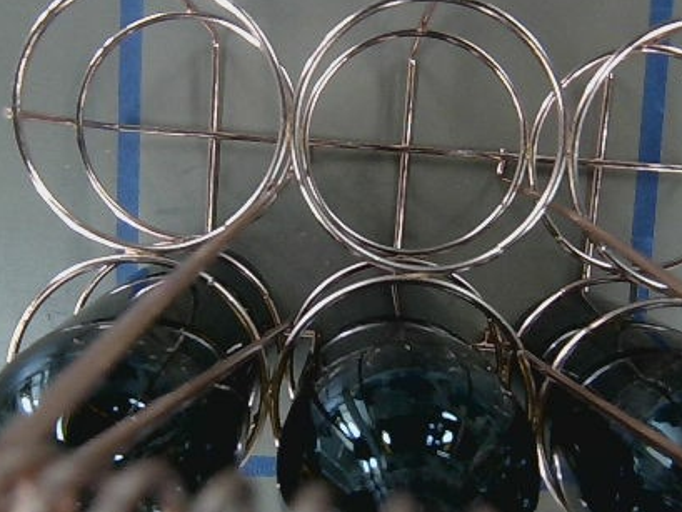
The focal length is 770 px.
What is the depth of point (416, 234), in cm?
35.5
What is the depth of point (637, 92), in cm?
34.6
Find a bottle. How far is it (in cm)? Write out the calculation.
Location: (401, 409)
Endpoints: (331, 489), (506, 386)
Size in the image = √((506 - 331)² + (489 - 386)²) = 203 px
True size ≈ 5.3 cm
Depth = focal length × true size / size in the image = 770 × 5.3 / 203 = 20.1 cm
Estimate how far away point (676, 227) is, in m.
0.353
